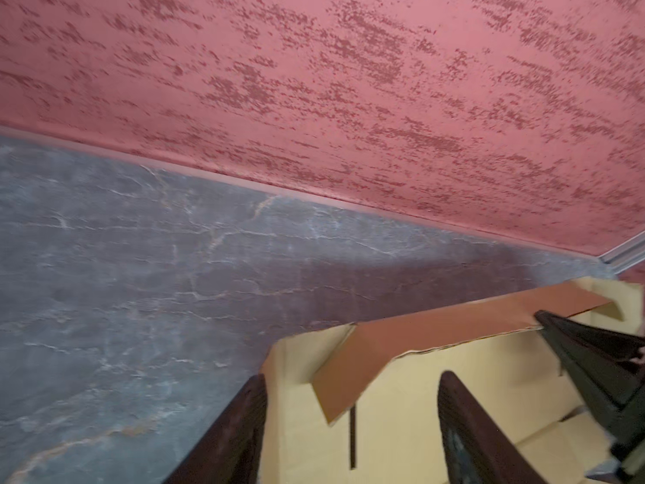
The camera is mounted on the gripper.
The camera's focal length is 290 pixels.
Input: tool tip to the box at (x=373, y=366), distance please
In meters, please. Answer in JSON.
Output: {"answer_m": 0.077}
